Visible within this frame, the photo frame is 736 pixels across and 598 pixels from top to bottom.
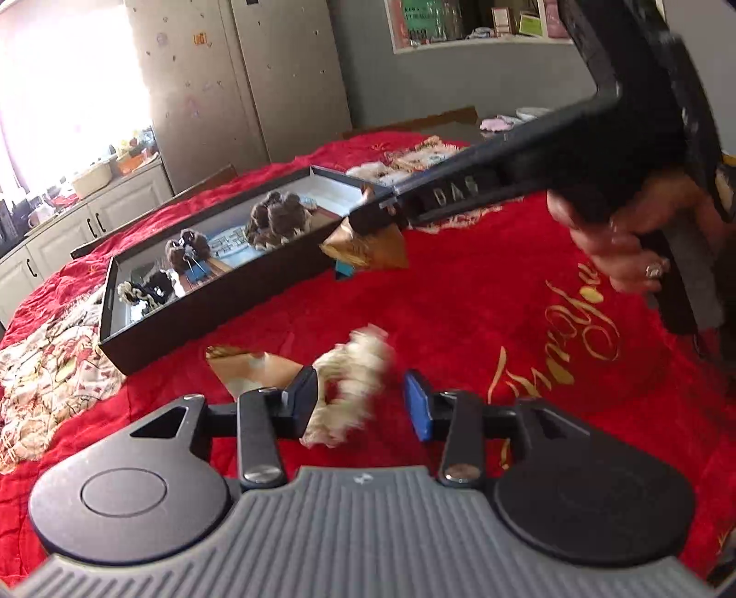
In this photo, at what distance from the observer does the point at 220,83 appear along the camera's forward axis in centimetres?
115.3

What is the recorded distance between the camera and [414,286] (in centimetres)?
27.4

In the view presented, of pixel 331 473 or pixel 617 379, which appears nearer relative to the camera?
pixel 331 473

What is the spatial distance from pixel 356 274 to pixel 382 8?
144.5cm

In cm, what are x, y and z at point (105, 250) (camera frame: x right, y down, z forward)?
(-49.0, -7.9, 50.7)

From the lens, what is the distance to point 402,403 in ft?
0.600

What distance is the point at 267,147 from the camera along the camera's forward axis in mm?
1407

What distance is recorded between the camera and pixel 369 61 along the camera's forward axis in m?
1.339

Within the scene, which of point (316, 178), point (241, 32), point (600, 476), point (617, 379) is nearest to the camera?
point (600, 476)

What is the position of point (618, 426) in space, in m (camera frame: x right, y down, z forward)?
(0.138, 0.073, 0.138)

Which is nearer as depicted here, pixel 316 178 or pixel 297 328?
pixel 297 328

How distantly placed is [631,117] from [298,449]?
0.214 meters

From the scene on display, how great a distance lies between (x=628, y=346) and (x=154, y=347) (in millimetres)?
360

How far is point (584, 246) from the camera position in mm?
144

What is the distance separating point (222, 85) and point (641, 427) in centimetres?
159.1

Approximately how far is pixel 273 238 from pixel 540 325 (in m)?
0.271

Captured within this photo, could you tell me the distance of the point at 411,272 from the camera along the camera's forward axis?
29.0 centimetres

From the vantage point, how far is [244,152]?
135.9 cm

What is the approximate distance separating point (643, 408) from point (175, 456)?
0.721 ft

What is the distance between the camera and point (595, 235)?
134mm

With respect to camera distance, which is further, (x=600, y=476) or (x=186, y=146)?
(x=186, y=146)

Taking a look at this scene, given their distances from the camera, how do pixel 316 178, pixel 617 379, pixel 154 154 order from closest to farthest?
pixel 617 379 → pixel 316 178 → pixel 154 154

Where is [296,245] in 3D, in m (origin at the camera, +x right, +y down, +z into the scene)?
(-0.059, -0.040, 0.288)
